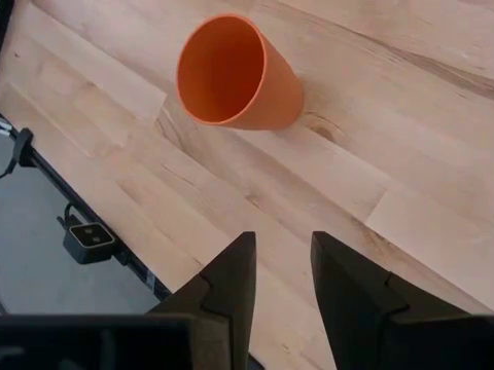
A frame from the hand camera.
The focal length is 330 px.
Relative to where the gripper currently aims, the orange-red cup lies 2.5cm to the left and 3.3cm up.
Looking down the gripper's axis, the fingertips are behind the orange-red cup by 23.1cm.
